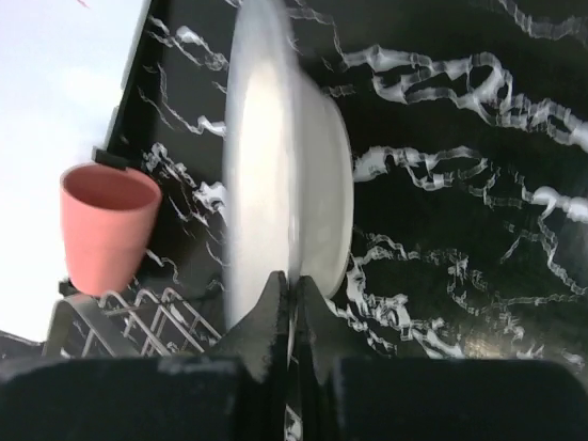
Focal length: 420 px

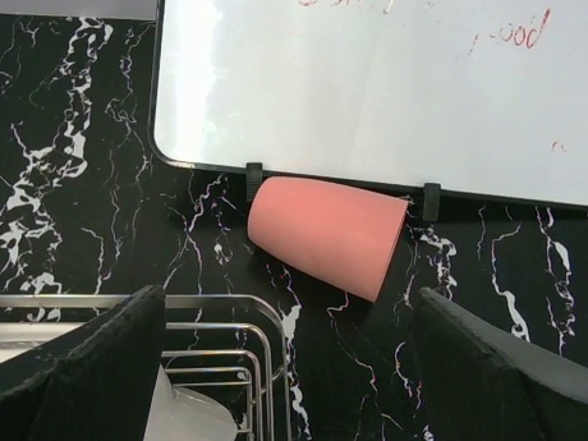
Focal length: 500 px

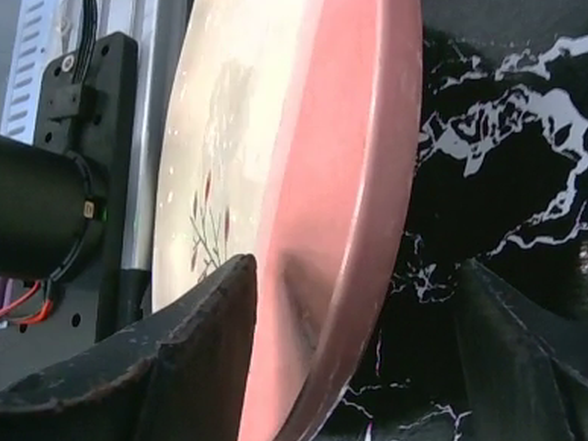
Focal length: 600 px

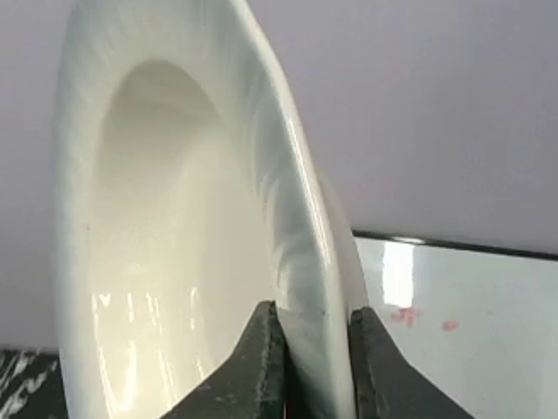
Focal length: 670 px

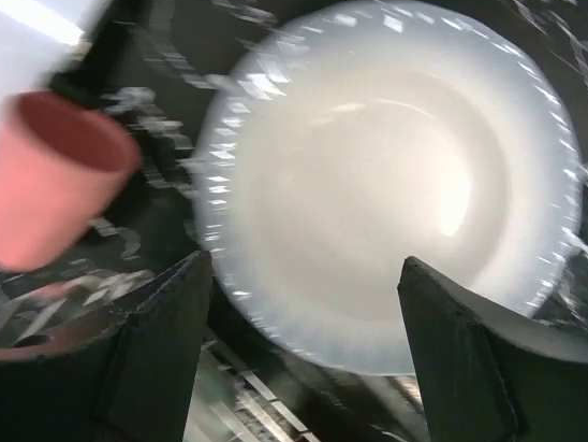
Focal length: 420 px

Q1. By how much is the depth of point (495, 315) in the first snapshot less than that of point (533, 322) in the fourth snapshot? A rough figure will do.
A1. 27 cm

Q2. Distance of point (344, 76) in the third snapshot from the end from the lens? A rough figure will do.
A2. 14 cm

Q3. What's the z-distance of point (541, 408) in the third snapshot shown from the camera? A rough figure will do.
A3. 7 cm

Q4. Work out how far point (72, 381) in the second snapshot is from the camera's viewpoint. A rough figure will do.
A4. 9 cm

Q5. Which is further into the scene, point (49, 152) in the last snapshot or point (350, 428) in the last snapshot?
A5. point (350, 428) in the last snapshot

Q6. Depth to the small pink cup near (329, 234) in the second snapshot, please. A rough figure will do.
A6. 35 cm

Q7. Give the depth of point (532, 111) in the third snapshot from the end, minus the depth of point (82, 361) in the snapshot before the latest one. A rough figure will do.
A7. -6 cm

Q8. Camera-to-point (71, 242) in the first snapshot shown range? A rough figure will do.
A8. 35 cm

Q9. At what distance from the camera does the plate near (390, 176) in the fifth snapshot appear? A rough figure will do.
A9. 26 cm

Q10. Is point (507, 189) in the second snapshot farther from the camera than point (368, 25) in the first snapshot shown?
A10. yes

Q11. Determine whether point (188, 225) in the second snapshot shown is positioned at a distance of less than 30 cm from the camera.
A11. no

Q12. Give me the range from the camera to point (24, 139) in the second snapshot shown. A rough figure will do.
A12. 45 cm

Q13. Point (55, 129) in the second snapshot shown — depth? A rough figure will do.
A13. 46 cm

